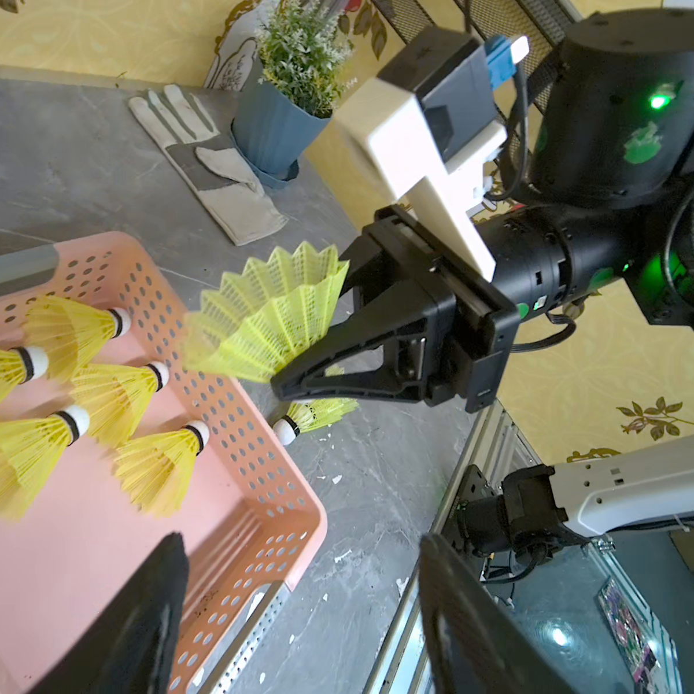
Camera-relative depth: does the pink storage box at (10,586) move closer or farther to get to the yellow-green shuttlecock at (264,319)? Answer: Closer.
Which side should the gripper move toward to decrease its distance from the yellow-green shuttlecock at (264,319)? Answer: Left.
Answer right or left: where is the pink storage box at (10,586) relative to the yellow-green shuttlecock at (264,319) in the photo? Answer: Left.
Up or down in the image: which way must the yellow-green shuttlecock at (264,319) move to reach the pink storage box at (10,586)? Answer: Down.
